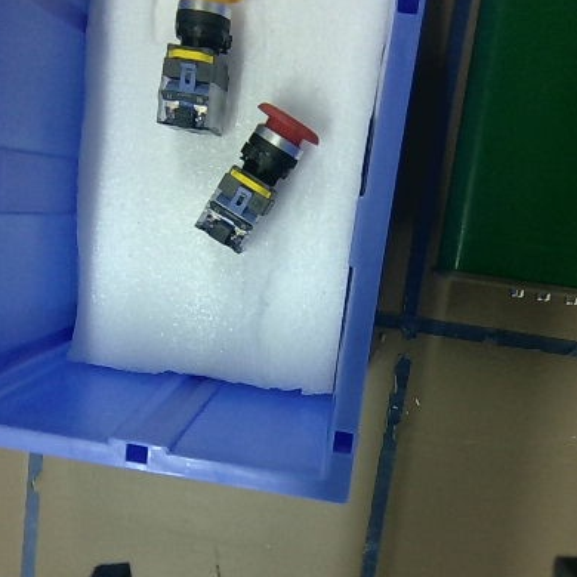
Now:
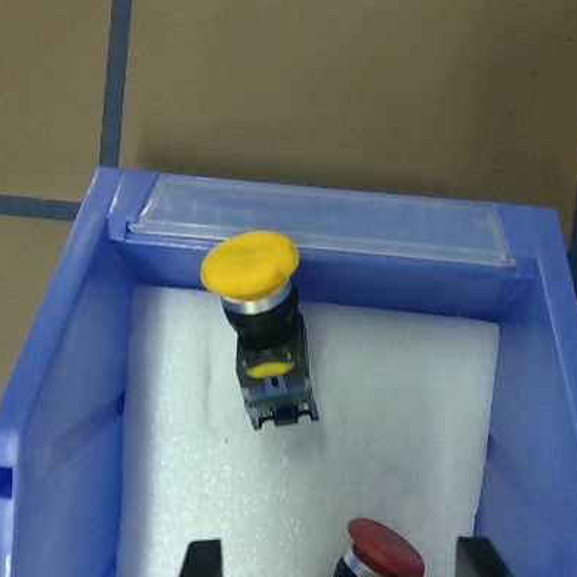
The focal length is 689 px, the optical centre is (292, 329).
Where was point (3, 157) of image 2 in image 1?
out of view
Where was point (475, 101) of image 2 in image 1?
out of view
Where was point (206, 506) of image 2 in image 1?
[151, 109]
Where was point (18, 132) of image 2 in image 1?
out of view
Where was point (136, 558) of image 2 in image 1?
[93, 154]
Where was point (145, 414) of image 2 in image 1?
[104, 27]
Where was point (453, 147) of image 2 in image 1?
out of view
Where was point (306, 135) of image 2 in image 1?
out of view
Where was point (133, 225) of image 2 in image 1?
out of view
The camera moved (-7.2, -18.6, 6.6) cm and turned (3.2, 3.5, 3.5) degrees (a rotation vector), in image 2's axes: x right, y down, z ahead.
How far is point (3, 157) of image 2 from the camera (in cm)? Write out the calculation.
Same point in image 1: out of view, so can't triangulate
Depth by eye ≈ 34.1 cm
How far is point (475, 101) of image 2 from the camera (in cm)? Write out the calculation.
Same point in image 1: out of view, so can't triangulate
Depth by eye ≈ 32.8 cm
